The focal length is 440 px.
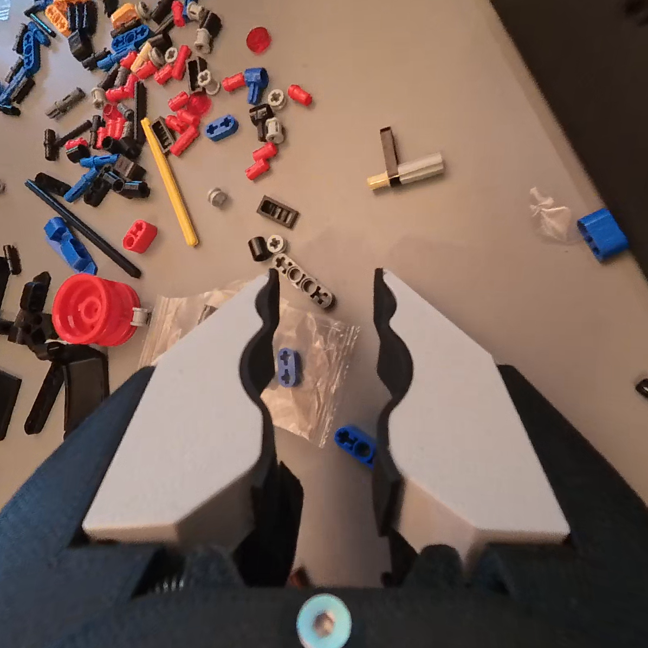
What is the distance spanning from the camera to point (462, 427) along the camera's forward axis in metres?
0.078

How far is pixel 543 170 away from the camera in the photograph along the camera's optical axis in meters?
0.149

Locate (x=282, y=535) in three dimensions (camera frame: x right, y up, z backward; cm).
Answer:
(-1.6, -7.9, -16.5)

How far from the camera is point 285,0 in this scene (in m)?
0.193

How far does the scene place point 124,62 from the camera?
217 millimetres

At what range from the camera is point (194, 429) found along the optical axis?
0.079m

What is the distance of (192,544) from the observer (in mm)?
64

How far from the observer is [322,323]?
0.170 m

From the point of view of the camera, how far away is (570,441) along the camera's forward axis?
7.6 centimetres

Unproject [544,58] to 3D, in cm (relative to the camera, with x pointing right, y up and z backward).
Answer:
(7.4, 8.9, -14.4)

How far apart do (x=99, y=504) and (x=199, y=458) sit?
1.6 cm

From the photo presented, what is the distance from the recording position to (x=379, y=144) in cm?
17.1

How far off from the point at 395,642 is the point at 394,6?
0.207 metres

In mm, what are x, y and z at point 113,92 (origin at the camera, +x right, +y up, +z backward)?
(-104, 115, -217)
